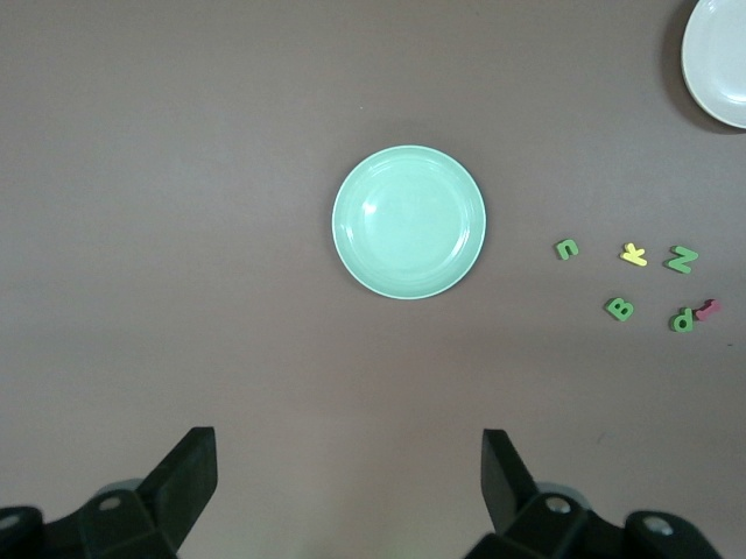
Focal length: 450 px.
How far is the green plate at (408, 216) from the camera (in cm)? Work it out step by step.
True size ≈ 19.9 cm
Edge pixels: (332, 222), (485, 222)
Apparent size = 485 − 332 = 153 px
Distance = focal length × true size / apparent size = 450 × 19.9 / 153 = 58.5 cm
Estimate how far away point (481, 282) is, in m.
0.620
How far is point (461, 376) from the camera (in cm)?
63.9
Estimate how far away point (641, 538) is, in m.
0.092
